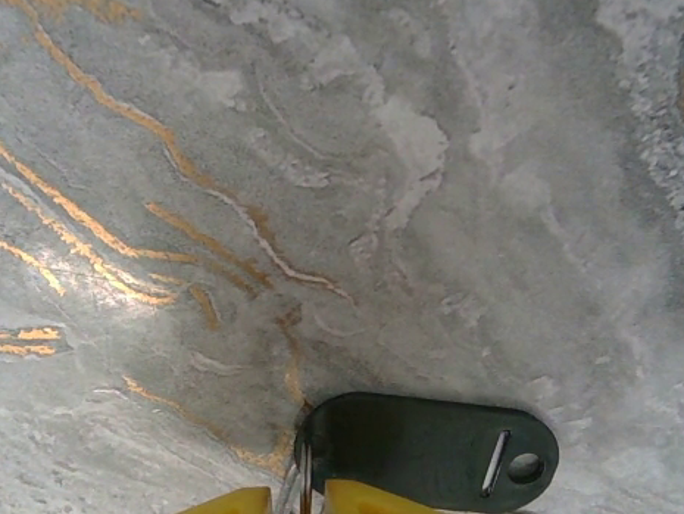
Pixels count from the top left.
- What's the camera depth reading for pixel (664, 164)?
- 90 mm
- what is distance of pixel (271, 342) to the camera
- 95 mm
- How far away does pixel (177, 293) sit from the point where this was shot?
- 90 mm
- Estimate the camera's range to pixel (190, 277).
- 89 mm
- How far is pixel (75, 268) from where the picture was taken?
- 87 mm
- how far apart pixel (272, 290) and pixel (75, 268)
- 31 mm
